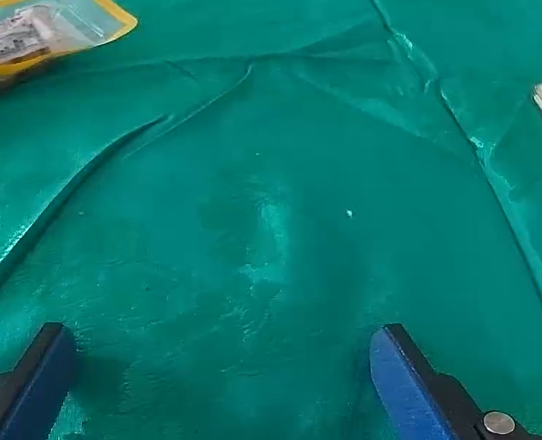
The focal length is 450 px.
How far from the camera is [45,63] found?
0.631ft

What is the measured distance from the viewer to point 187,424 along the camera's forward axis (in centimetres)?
10.5

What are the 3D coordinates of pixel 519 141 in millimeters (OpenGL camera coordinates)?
(116, 35, -183)

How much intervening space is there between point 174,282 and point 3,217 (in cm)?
6.8

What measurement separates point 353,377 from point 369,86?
0.433ft

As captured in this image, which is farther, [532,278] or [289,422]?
[532,278]

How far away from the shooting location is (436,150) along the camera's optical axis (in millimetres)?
174

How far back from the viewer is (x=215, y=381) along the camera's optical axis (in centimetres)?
11.2

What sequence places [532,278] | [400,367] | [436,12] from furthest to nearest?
1. [436,12]
2. [532,278]
3. [400,367]

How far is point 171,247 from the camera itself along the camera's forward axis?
137 mm

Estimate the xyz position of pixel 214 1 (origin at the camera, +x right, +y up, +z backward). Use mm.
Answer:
(-31, 130, -243)

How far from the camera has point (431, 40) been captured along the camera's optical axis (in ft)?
0.763

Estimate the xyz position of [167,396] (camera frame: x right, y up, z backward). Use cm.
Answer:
(-2.6, -4.6, -10.9)

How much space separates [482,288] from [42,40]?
0.211m

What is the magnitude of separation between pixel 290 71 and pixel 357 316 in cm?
12.0

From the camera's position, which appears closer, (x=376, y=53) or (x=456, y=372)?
(x=456, y=372)

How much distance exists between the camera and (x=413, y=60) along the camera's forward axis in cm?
21.5

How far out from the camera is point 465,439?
2.72 inches

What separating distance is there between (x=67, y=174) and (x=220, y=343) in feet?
0.280

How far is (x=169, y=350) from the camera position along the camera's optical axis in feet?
0.382

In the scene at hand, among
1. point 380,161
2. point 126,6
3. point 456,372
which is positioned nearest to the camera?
point 456,372

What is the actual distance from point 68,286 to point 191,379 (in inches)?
1.87

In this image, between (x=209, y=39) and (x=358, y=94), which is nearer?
(x=358, y=94)
